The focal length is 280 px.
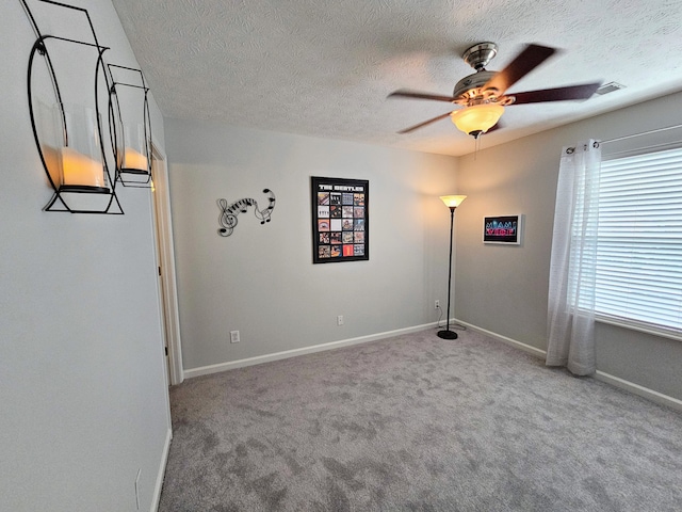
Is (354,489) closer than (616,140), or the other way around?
(354,489)

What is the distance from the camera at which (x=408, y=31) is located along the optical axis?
1427mm

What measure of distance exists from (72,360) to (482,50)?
218 centimetres

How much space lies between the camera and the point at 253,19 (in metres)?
1.35

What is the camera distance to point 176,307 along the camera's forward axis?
2.57 meters

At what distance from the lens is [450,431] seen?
1.95m

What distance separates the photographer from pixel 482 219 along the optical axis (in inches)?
143

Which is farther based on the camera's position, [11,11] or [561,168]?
[561,168]

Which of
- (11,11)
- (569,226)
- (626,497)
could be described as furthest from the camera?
(569,226)

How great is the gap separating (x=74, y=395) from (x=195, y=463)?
4.39 feet

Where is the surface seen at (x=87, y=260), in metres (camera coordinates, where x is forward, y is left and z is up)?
(0.87, 0.78, -0.01)

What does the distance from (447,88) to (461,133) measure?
110 cm

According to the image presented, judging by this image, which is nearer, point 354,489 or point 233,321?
point 354,489

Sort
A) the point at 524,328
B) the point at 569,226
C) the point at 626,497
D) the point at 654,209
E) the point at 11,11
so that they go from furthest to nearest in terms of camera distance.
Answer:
the point at 524,328
the point at 569,226
the point at 654,209
the point at 626,497
the point at 11,11

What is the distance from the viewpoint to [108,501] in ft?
2.96

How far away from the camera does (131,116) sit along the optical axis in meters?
1.44

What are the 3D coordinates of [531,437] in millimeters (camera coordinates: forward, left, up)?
(1885, -1273, -1216)

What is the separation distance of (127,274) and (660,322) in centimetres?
366

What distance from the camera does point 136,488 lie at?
1.19 m

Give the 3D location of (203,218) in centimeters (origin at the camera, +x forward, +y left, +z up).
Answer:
(266, 130, 36)

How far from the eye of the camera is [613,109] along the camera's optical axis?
241 centimetres

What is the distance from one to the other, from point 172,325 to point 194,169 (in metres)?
1.45

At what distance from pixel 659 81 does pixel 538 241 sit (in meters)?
1.51
